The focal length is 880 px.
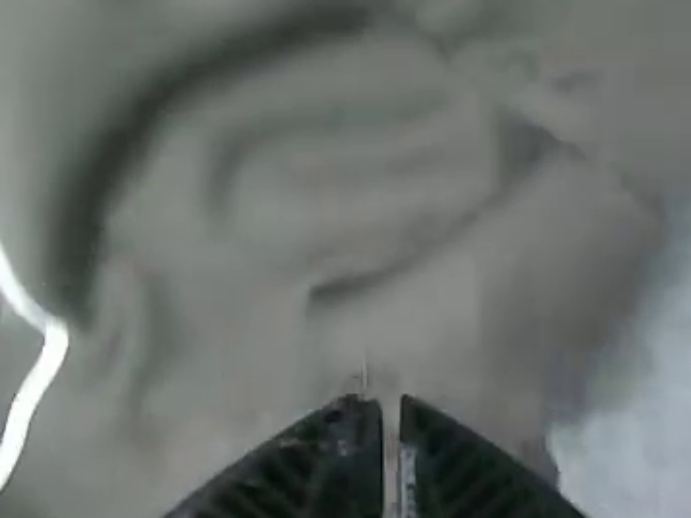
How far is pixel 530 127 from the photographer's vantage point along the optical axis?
165 millimetres

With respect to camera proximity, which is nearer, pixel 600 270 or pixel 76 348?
pixel 600 270

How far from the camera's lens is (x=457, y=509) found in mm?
108

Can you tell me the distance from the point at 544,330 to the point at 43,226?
0.106 m

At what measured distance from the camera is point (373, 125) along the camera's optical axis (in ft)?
0.558

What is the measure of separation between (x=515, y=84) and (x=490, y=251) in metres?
0.034

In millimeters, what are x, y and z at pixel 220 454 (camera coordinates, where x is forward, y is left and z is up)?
(203, 28, -45)

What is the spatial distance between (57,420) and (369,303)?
0.078 meters

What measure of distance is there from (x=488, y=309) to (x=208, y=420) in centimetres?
6.7

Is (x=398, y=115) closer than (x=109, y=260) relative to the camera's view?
Yes

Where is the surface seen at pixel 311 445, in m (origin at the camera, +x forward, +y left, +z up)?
(0.119, 0.005, -0.025)

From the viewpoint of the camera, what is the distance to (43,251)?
0.193 meters

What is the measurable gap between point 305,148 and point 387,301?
0.037 metres

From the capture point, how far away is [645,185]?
0.549 ft

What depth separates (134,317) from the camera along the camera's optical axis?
192 mm

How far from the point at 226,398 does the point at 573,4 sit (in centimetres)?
10.9

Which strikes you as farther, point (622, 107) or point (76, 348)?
point (76, 348)

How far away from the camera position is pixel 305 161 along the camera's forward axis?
0.175 m

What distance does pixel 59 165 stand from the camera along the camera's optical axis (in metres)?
0.184

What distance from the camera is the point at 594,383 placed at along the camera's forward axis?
0.618 ft

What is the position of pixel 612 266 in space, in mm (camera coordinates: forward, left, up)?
(176, -54, -1)
